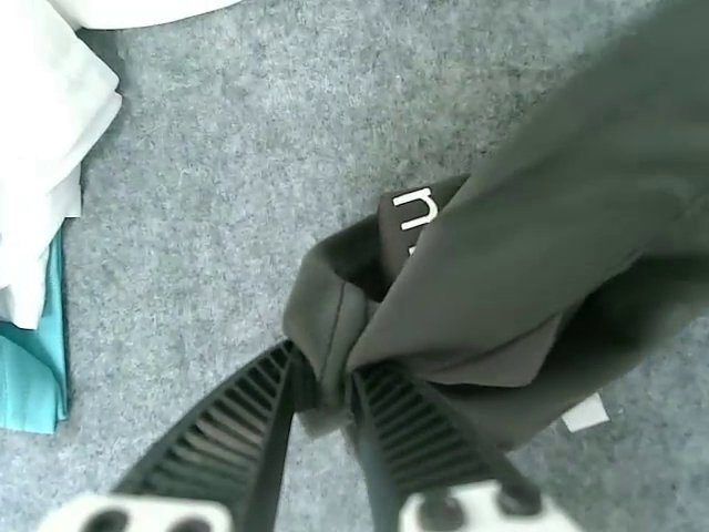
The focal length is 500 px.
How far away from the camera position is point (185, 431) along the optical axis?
9.2 centimetres

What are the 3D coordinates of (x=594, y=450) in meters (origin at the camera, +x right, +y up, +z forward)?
(0.102, -0.077, 0.211)

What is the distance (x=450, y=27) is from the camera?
199mm

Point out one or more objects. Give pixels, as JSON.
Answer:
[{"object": "olive shirt", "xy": [532, 245]}]

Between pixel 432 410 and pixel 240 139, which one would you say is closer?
pixel 432 410

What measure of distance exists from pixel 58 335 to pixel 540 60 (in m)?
0.228

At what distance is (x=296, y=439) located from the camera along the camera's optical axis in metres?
0.216

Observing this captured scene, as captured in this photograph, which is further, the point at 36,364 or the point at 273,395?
the point at 36,364

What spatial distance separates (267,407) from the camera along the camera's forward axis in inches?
3.97

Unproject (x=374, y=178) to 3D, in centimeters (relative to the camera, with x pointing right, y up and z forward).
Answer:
(0.9, 3.6, 20.5)

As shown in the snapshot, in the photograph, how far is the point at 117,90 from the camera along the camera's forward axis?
205 millimetres

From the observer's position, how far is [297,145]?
0.674ft

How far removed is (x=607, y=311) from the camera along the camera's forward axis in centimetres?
16.6

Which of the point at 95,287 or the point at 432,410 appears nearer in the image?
the point at 432,410

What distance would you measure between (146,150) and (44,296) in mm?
75

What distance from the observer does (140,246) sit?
212 mm

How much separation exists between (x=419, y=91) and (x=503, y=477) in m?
0.160

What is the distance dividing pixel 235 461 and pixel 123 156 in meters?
0.164
